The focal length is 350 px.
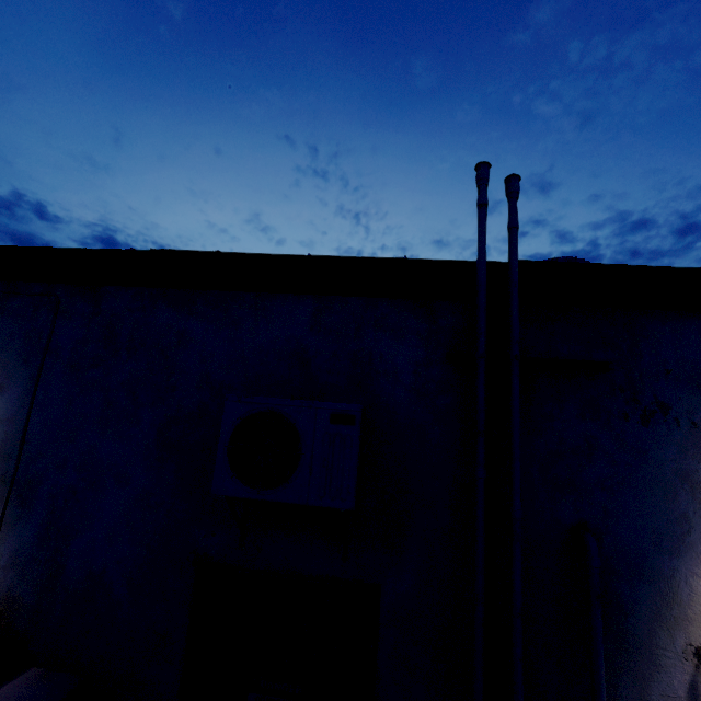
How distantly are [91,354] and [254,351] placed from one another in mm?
1238

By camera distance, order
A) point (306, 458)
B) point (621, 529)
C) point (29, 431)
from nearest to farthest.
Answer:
point (306, 458) < point (621, 529) < point (29, 431)

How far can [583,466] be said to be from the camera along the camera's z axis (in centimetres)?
211

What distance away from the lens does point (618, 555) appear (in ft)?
6.56

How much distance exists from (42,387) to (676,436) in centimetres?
423

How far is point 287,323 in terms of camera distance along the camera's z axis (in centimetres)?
248

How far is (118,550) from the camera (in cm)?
227

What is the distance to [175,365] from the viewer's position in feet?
8.19

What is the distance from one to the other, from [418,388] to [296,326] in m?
0.94

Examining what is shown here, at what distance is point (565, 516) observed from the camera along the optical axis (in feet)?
6.77

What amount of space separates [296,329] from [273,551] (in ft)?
4.70

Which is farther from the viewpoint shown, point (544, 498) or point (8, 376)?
point (8, 376)

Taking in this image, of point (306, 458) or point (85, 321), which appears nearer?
point (306, 458)

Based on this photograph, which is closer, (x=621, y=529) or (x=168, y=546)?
(x=621, y=529)

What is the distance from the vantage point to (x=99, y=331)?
103 inches

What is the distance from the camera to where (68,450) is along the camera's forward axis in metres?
2.44

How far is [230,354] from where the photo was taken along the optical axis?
247 cm

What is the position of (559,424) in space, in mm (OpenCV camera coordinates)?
(1292, 458, 2170)

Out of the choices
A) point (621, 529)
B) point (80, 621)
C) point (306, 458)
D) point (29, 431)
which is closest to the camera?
point (306, 458)

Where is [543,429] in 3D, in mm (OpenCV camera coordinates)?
(1198, 492, 2172)

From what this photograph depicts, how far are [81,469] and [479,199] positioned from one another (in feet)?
10.8

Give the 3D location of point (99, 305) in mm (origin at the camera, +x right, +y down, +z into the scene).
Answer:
(-1905, -344, 2656)

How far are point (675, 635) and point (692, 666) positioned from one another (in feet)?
0.50
